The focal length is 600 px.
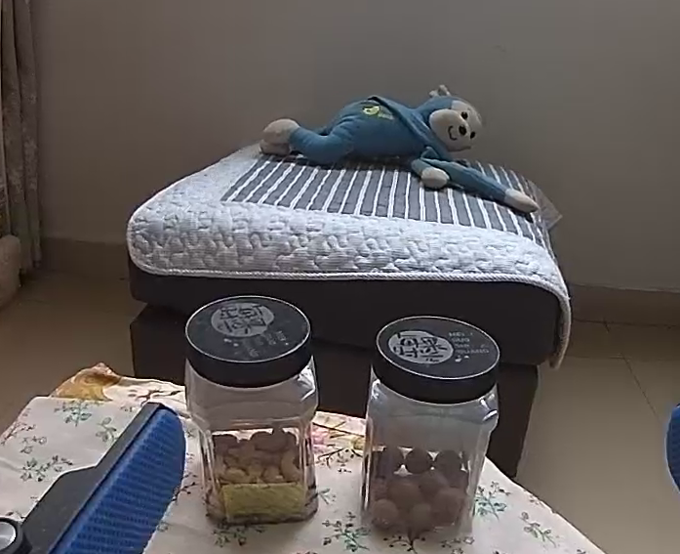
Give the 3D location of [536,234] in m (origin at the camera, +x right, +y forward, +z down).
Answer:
(0.264, 0.784, -0.056)

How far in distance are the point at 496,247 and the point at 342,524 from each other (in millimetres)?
385

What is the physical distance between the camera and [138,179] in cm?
134.7

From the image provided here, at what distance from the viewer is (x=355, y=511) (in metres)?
0.484

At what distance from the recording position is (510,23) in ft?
3.690

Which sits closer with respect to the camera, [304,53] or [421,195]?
[421,195]

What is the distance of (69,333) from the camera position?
3.917ft

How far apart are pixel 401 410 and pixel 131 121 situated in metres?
1.118

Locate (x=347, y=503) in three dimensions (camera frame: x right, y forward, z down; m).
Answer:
(0.003, 0.493, 0.194)

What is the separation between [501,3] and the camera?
3.643ft

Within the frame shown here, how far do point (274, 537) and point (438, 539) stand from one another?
13.2cm

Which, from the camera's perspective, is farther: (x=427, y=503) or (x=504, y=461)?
(x=504, y=461)

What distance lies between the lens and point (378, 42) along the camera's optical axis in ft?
3.847

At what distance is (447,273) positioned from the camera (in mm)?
684

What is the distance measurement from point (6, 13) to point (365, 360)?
1.113 metres

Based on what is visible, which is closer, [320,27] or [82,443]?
[82,443]

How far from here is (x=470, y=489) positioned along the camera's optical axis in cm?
43.9
